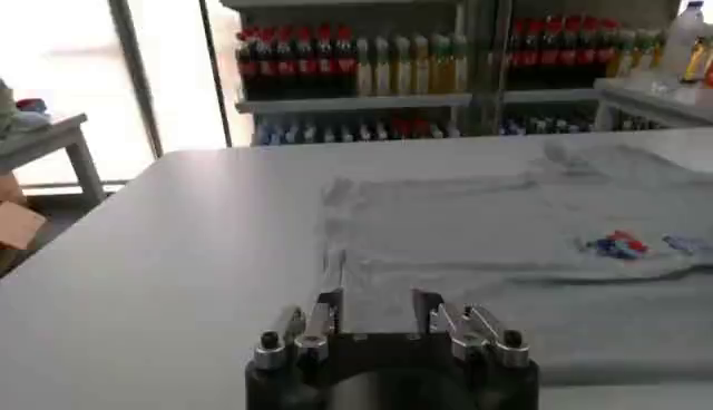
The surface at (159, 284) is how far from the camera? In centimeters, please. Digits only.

34.3

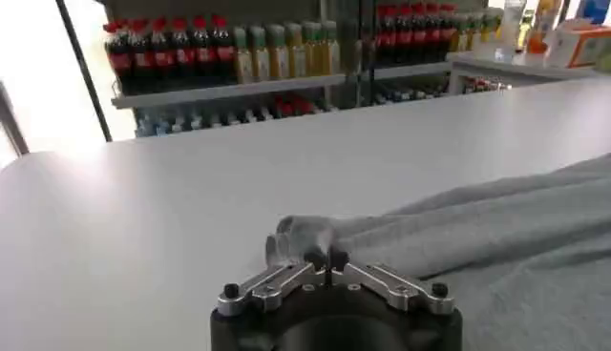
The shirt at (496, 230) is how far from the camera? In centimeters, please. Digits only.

24.6

